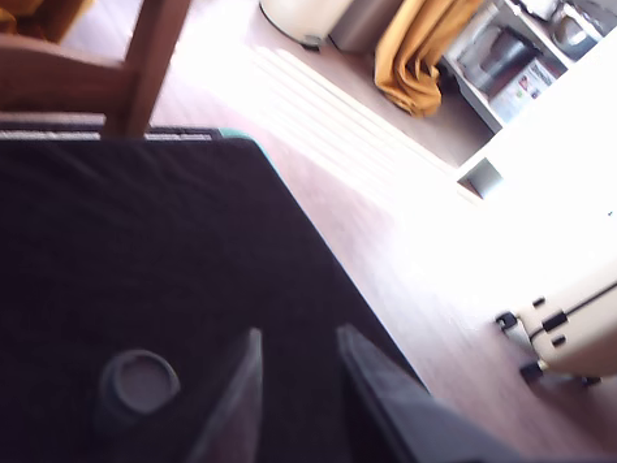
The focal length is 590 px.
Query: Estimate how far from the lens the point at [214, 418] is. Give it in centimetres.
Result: The point at [214, 418] sits about 9.1 centimetres away.
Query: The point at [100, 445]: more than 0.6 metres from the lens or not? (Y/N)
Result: N.
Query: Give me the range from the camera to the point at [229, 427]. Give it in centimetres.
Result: Looks like 9.7 centimetres.
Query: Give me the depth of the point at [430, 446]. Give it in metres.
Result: Roughly 0.082 metres.
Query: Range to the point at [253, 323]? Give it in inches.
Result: I'd say 15.4 inches.
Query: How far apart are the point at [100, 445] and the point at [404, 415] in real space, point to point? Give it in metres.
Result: It comes to 0.238 metres.
